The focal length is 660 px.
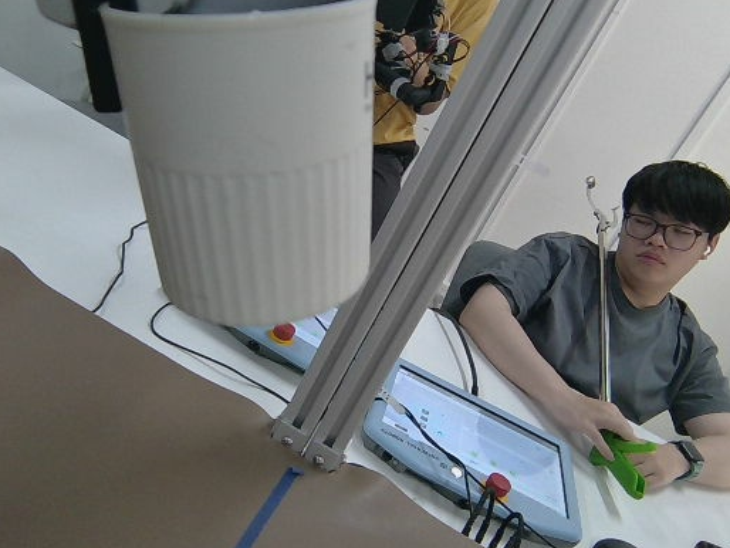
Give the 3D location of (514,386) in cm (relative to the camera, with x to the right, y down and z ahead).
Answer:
(26.1, 19.7, 114.5)

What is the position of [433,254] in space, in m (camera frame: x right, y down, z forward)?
(0.052, -0.014, 0.498)

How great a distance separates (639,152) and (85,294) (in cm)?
201.2

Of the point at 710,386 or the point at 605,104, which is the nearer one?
the point at 710,386

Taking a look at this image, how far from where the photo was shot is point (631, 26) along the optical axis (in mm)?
2167

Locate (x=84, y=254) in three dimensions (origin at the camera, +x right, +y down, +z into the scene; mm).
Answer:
(-389, -27, 905)

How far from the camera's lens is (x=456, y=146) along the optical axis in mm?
468

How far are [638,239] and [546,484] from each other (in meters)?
0.61

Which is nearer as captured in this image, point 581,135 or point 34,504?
point 34,504

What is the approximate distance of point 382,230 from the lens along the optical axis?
0.50 metres

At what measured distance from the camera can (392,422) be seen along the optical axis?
835 mm

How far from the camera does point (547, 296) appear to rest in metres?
1.30

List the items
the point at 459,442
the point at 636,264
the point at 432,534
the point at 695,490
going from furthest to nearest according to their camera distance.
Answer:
the point at 636,264 > the point at 695,490 > the point at 459,442 > the point at 432,534

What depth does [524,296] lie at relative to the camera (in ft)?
4.25

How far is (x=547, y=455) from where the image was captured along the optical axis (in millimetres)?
937

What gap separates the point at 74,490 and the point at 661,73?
2256 millimetres

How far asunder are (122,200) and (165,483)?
725 millimetres

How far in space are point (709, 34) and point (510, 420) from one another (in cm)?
175.0

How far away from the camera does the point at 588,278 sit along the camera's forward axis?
4.335 feet

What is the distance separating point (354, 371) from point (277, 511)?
0.415ft

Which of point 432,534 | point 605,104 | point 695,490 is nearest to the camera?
point 432,534

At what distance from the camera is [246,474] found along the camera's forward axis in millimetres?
533

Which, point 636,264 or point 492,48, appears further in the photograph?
point 636,264
